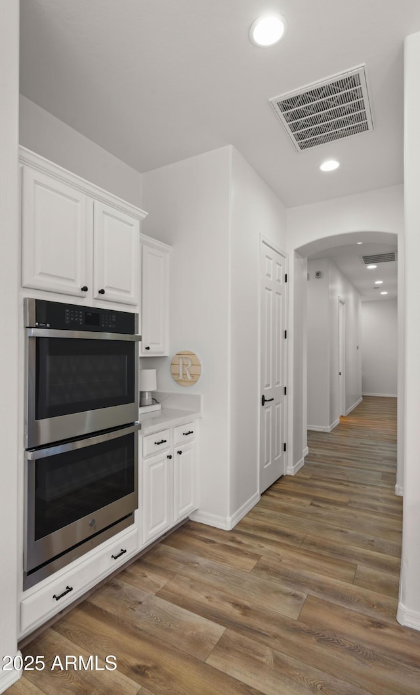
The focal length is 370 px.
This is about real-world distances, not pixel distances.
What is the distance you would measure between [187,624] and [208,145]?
3085 mm

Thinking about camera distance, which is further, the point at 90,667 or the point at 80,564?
the point at 80,564

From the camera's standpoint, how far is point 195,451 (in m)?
2.91

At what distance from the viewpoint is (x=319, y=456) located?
189 inches

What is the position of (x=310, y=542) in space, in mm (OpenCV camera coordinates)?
(711, 1387, 2650)

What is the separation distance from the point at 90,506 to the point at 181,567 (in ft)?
2.60

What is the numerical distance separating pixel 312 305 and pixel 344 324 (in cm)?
178

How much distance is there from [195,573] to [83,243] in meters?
2.03

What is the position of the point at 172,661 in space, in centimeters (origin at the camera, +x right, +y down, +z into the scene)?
(-16, 137, 163)

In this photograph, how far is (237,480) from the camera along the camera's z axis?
2934 millimetres

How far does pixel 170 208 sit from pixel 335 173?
4.91 ft

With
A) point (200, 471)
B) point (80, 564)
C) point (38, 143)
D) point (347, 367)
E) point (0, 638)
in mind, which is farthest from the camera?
point (347, 367)

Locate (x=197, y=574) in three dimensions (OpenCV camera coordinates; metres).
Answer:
(-0.08, 1.38, 2.26)

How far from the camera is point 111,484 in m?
2.08

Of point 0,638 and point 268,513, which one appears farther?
point 268,513

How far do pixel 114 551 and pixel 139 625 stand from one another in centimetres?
40

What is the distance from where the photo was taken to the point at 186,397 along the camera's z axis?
2.98m

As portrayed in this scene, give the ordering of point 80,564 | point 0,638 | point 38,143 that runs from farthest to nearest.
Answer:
point 38,143 > point 80,564 > point 0,638

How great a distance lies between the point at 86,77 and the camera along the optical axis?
216 cm

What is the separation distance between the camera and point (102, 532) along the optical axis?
80.3 inches

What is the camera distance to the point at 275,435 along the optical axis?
3.79 m

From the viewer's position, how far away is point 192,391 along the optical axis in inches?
117
